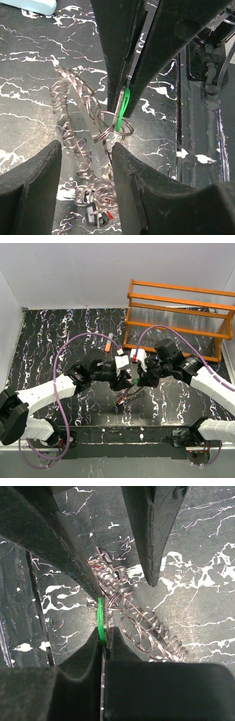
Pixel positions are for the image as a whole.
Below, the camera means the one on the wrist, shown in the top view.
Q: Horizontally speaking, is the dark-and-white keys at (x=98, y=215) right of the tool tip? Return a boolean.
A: true
